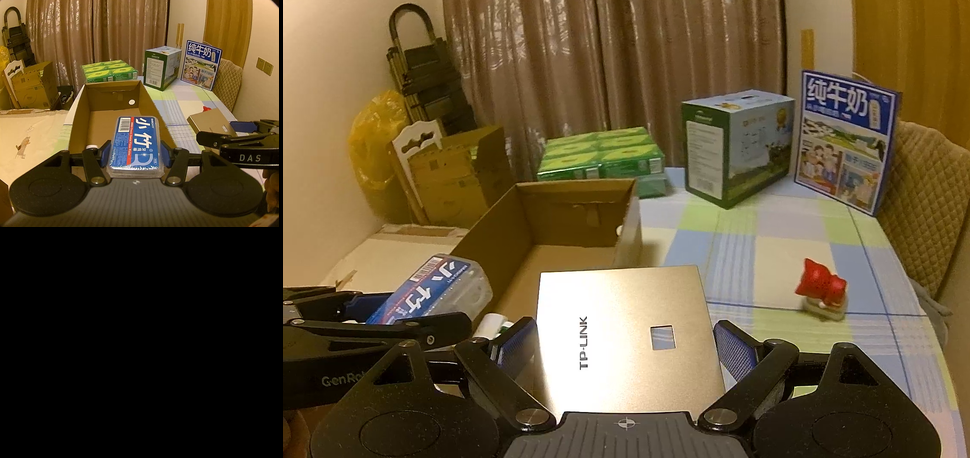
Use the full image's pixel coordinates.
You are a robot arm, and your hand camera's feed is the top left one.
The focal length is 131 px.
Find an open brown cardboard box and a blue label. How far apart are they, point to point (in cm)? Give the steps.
Open brown cardboard box: pixel (78, 111), depth ≈ 33.7 cm
Blue label: pixel (137, 145), depth ≈ 13.2 cm
Difference across the image ≈ 16.4 cm
Depth difference = 33.7 - 13.2 = 20.5 cm
Distance = √(difference across the image² + depth difference²) = √(16.4² + 20.5²) = 26.3 cm
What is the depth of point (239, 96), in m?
0.914
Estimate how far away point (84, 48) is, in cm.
141.0
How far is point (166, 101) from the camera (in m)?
0.617
